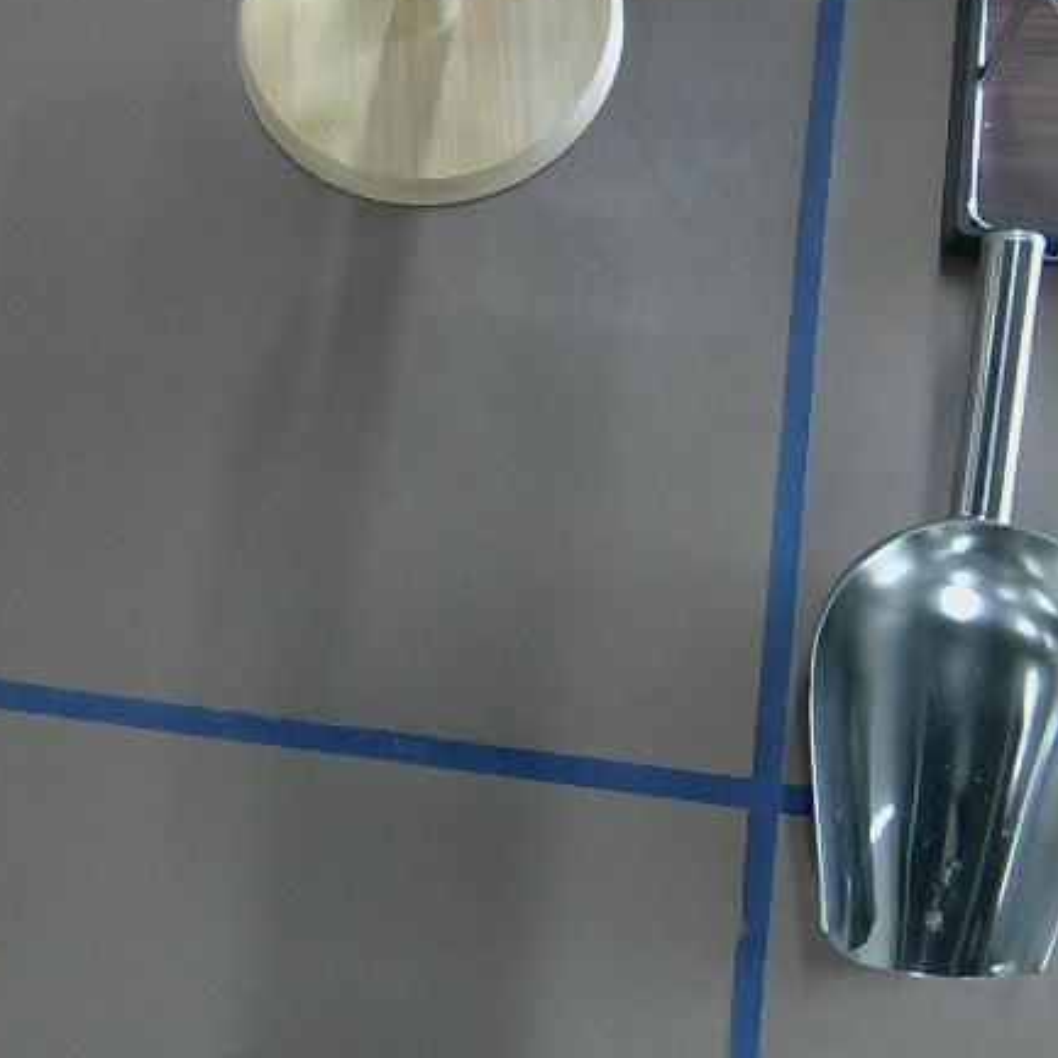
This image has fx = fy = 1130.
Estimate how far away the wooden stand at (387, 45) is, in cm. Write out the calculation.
Actual size ≈ 14.8 cm
Edges: (240, 45), (621, 45)
Apparent size = 621 - 240 = 381 px
Distance = focal length * actual size / apparent size = 1130 * 14.8 / 381 = 43.9 cm
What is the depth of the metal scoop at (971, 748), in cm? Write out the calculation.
Actual size ≈ 18.6 cm
Edges: (971, 379), (971, 976)
Apparent size = 976 - 379 = 597 px
Distance = focal length * actual size / apparent size = 1130 * 18.6 / 597 = 35.2 cm
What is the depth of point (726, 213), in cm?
42.8
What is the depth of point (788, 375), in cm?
41.3
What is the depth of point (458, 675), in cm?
39.4
